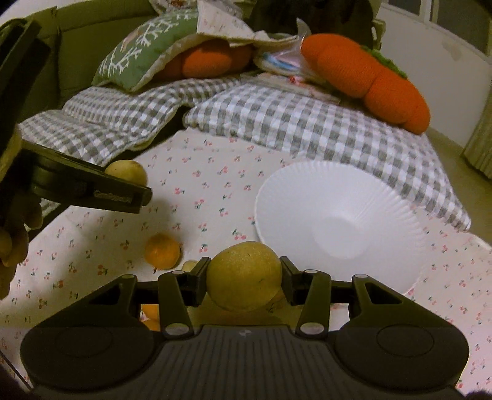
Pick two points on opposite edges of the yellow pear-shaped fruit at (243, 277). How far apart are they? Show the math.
Real span ≈ 4.1 cm
Edges: (243, 242), (244, 314)
Span in pixels = √((244 - 243)² + (314 - 242)²) = 72 px
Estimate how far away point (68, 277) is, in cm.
20.5
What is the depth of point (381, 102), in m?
0.35
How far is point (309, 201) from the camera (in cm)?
28.1
